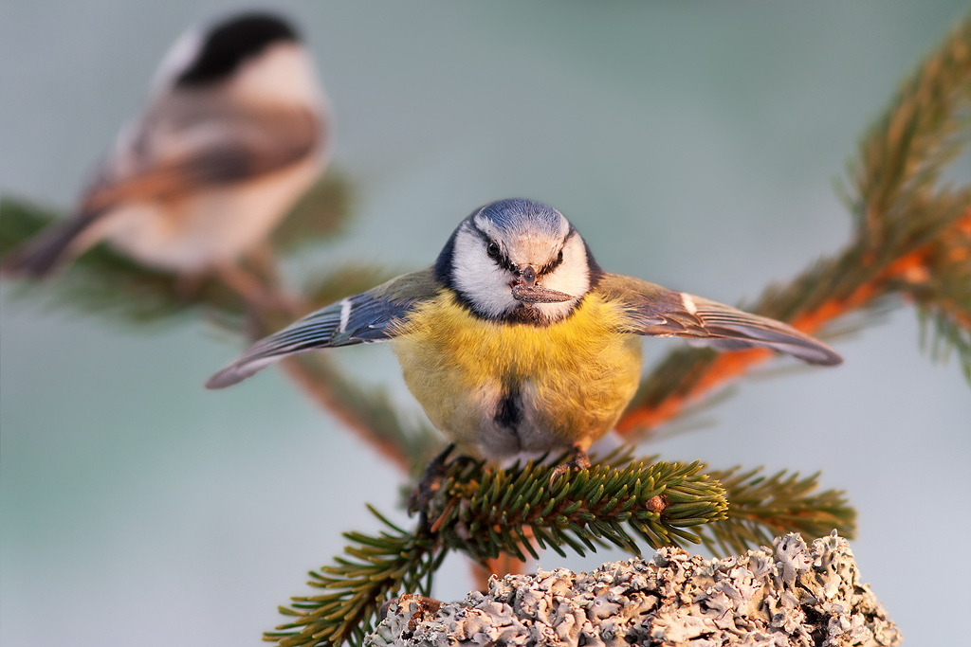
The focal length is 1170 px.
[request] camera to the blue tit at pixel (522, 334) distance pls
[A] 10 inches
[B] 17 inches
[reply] A
